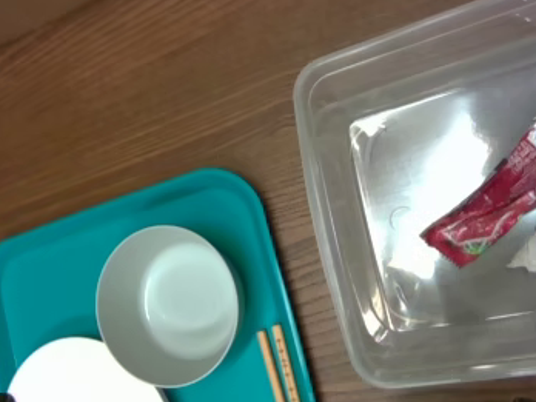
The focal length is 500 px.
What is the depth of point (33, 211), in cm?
48.0
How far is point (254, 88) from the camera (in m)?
0.40
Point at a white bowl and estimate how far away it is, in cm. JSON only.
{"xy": [165, 294], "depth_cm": 41.9}
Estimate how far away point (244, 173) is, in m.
0.41
